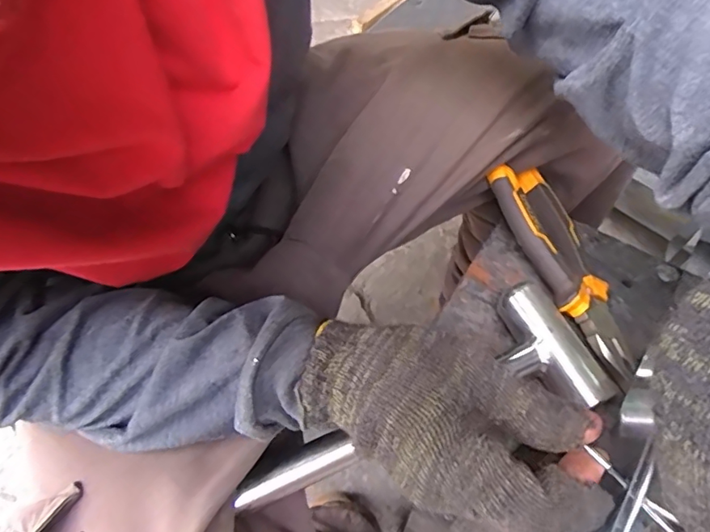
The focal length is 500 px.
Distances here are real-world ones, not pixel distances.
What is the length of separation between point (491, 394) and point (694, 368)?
0.090 meters

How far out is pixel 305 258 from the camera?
1.218 feet

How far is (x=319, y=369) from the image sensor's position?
0.264m

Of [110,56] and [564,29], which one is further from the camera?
[564,29]

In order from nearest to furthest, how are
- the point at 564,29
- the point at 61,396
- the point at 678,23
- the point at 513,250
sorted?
the point at 678,23 → the point at 564,29 → the point at 61,396 → the point at 513,250

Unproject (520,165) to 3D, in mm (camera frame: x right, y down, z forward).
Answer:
(134, -82, 408)

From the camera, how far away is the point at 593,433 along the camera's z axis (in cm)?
23.1

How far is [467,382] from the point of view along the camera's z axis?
242 millimetres

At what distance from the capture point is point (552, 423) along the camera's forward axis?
234mm

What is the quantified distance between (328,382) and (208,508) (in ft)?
0.330

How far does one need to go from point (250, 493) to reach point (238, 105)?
22.4cm

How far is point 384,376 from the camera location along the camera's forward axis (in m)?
0.248

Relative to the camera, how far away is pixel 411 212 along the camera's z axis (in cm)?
40.2

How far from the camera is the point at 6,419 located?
283mm

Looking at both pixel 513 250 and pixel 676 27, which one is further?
pixel 513 250

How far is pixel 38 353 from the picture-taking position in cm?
28.6

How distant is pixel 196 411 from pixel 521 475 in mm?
174

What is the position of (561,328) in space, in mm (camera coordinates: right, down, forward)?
(148, 45, 362)

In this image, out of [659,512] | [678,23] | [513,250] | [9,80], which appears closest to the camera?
[9,80]

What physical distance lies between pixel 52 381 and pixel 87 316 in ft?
0.129

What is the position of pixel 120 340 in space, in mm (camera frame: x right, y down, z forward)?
(-137, 44, 293)

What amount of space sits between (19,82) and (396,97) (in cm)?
29.3

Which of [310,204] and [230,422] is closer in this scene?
[230,422]
